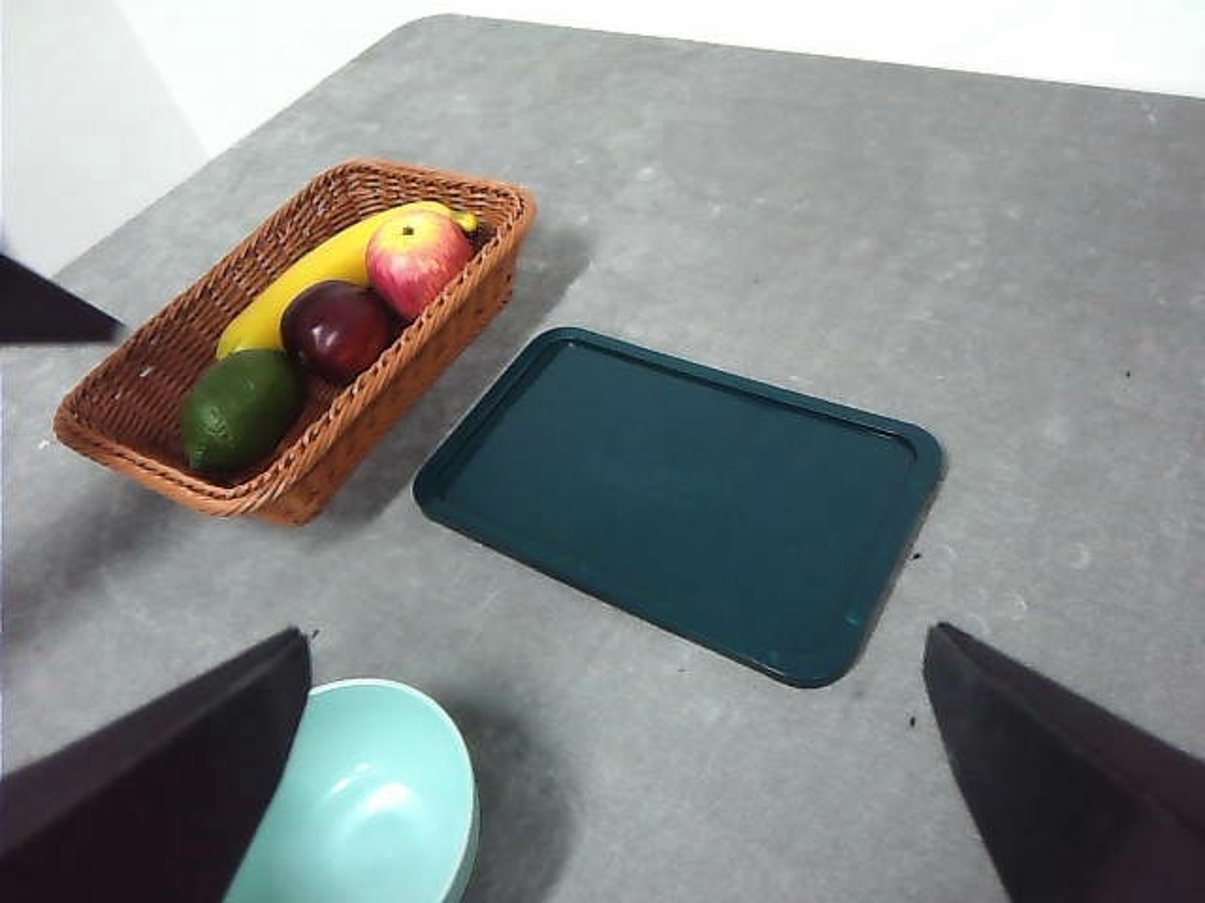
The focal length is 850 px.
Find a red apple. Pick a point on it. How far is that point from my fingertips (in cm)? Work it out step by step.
Where the fingertips would meet: at (624, 652), depth ≈ 12.3 cm
Red apple: at (418, 260), depth ≈ 53.5 cm
Forward = object depth - fingertip depth = 53.5 - 12.3 = 41.2 cm
Right of the fingertips ≈ -12.6 cm
Down from the fingertips ≈ -14.9 cm
Distance = sqrt(forward^2 + right^2 + down^2) = sqrt(41.2^2 + (-12.6)^2 + (-14.9)^2) = 45.6 cm
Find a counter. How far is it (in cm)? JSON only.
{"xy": [1055, 303], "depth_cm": 51.0}
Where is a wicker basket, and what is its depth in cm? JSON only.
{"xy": [132, 420], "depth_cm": 54.6}
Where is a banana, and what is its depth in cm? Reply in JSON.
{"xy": [324, 277], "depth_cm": 57.8}
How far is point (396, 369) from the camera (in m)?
0.488
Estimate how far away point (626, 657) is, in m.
0.413
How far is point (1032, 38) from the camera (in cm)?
64.9
